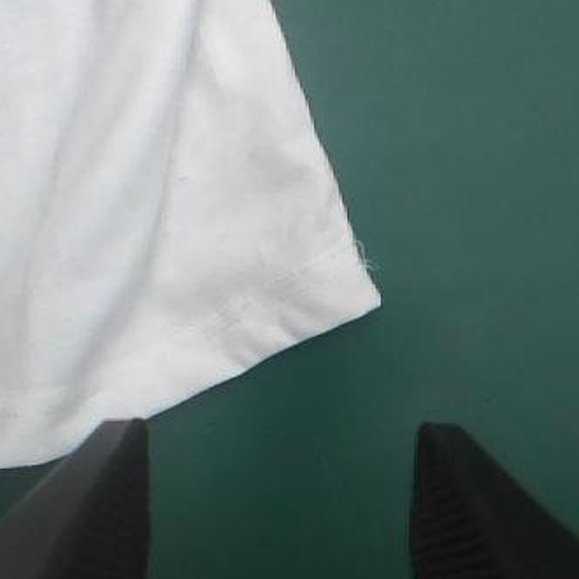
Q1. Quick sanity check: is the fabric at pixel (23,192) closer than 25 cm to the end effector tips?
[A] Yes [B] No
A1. A

